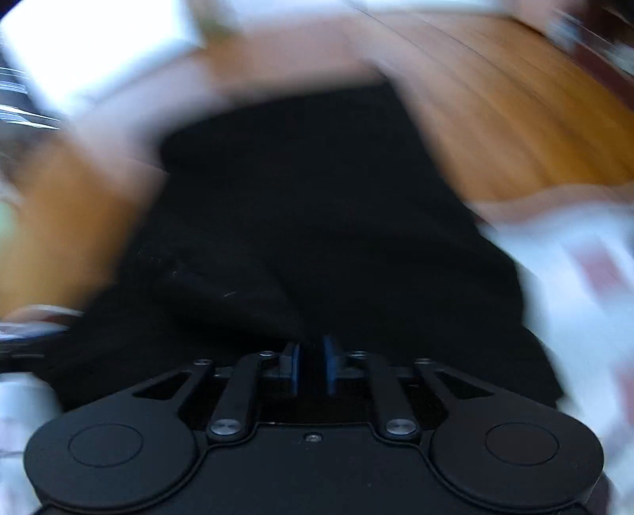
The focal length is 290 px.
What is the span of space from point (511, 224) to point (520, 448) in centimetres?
24.6

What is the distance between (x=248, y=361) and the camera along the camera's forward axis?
9.0cm

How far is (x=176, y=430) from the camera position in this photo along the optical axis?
0.050 metres

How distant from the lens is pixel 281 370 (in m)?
0.093

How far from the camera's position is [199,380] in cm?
7.4

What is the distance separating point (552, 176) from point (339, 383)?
0.346 m

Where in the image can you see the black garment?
(317, 218)

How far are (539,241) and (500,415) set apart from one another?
234 mm

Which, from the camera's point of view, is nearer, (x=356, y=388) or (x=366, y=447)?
(x=366, y=447)

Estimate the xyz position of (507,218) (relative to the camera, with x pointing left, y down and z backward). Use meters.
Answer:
(-0.184, -0.050, -0.228)

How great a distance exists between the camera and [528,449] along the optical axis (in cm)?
4.0

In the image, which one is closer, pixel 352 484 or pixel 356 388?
pixel 352 484

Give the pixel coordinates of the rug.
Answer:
[575, 258]

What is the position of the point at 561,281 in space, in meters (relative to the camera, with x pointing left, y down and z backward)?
(-0.217, 0.008, -0.185)

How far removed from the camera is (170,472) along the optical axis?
40mm

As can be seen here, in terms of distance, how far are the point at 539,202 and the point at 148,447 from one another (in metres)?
0.344

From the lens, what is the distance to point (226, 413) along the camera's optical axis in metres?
0.060

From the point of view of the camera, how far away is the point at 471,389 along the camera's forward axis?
7.2 cm
